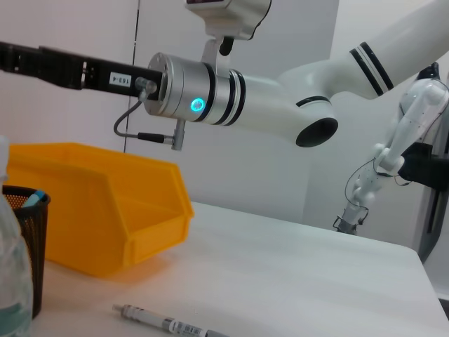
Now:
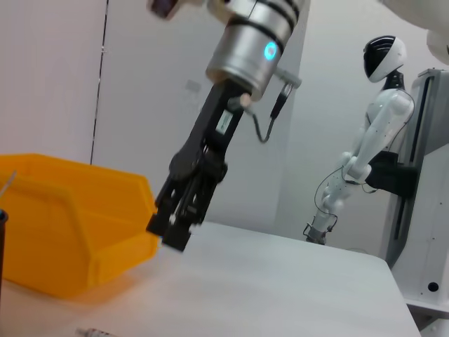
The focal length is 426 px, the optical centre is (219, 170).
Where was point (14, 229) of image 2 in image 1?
[55, 211]
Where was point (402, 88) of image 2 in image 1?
[437, 77]
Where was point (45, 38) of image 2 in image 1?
[81, 32]
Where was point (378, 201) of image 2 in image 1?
[411, 195]
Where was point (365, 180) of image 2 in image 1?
[398, 172]
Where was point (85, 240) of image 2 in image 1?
[121, 221]
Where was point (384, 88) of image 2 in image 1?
[418, 78]
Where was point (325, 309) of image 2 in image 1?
[354, 294]
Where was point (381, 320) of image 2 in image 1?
[411, 306]
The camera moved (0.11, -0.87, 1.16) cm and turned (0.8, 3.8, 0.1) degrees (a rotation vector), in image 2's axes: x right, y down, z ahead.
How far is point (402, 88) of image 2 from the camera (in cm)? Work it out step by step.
Same point in image 1: (437, 77)
Lens distortion: small
With the camera's turn undone = (437, 77) rotated by (-0.8, -3.8, -0.1) degrees = (402, 86)
Parallax in y = 86 - 88 = -2 px, too small to triangulate
Depth by eye: about 199.1 cm
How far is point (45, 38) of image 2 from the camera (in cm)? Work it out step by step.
Same point in image 1: (81, 32)
Lens distortion: small
With the camera's turn undone = (81, 32) rotated by (-0.8, -3.8, -0.1) degrees = (50, 36)
Parallax in x = 50 - 45 = 5 px, too small to triangulate
Depth by eye: about 69.6 cm
